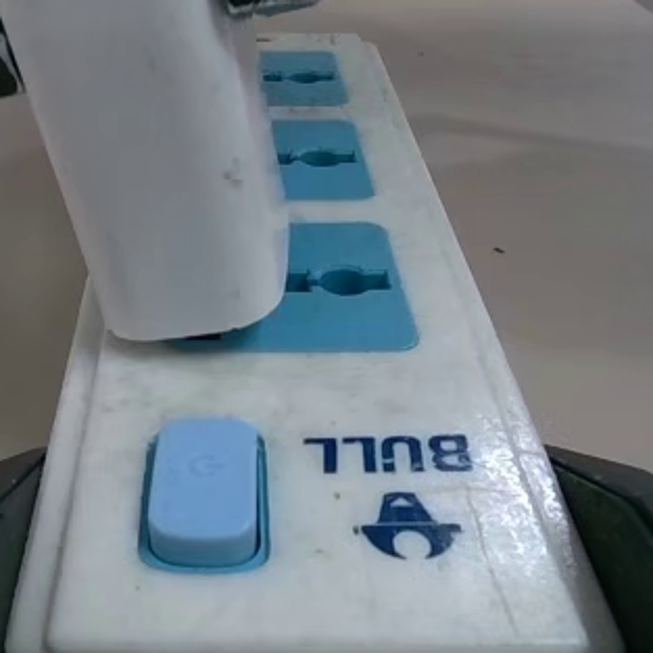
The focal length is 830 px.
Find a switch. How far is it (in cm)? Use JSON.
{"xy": [203, 505], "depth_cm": 8.1}
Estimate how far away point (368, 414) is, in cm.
9.4
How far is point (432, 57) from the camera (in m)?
0.265
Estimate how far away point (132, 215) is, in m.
0.088
